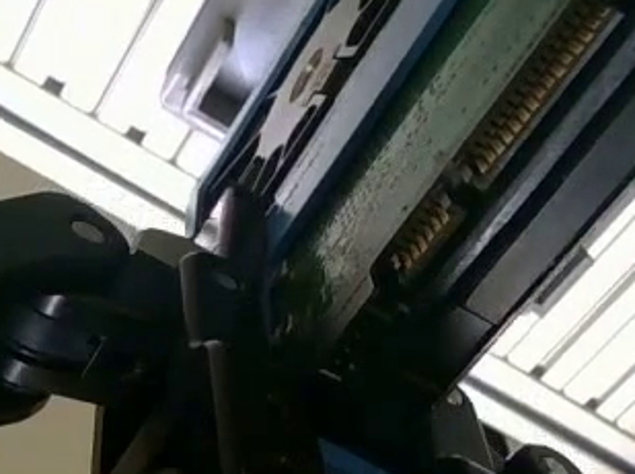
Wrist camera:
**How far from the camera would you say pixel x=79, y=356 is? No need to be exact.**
0.11 metres

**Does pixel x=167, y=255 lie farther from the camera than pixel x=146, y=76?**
nope

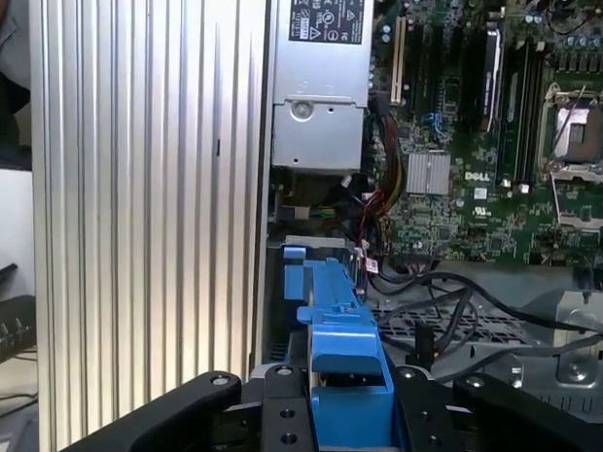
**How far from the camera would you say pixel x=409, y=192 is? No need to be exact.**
0.42 metres

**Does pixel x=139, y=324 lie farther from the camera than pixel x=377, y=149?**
yep

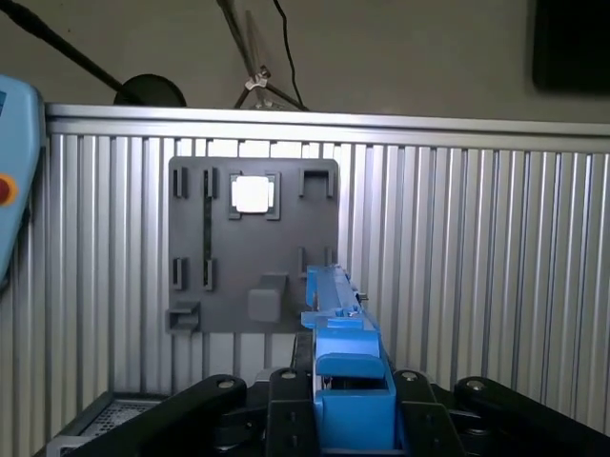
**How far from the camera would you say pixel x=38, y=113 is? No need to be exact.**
0.43 metres

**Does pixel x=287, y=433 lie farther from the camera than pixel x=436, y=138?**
nope

